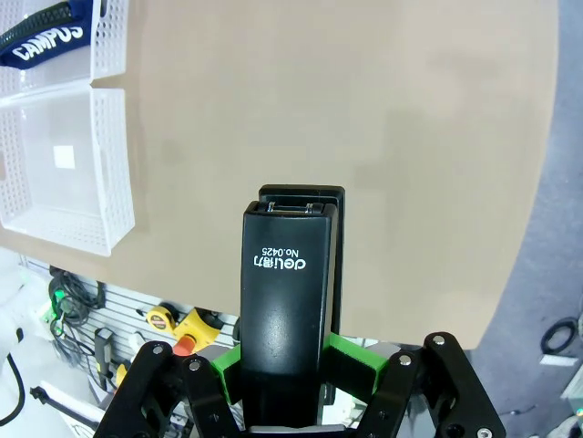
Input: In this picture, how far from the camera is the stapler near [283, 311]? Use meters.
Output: 0.102 meters
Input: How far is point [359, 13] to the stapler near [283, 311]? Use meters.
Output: 0.309 meters
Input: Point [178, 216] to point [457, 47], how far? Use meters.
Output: 0.389 meters
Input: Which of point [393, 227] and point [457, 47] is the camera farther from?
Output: point [393, 227]
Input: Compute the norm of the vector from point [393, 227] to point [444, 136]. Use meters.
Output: 0.117 meters
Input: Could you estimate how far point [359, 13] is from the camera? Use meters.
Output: 0.281 meters
